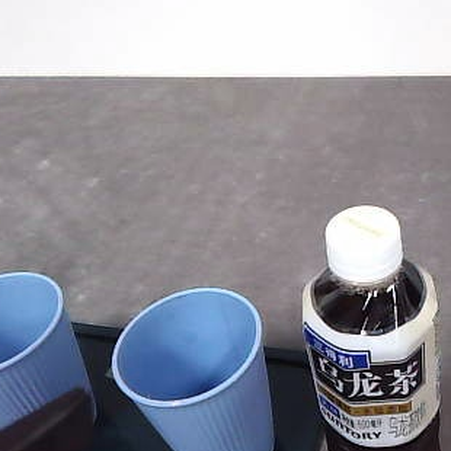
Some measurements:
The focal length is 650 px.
Which of the blue cup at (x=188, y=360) or the cap at (x=362, y=236) would throw a shadow covering more area if both stood equally far from a single light?
the blue cup
Sweeping your gaze up the frame from its lower edge, which would you notice first, the blue cup or the cap at (x=362, y=236)?
the blue cup
Which way, left or right in the camera's view, would the bottle at (x=371, y=303) move if kicked on the side turned away from the blue cup?
left
If the arm swaps the places of the cap at (x=362, y=236) and the blue cup, which way does the cap at (x=362, y=236) travel in the image, left or right?
left
Would a stick that only spans the distance from the camera to the blue cup be long enough to touch the bottle at (x=371, y=303) from the camera?
yes
Along a one-metre shelf, which could you line up fewer of, end to end: the cap at (x=362, y=236) or the bottle at (x=371, y=303)?
the bottle
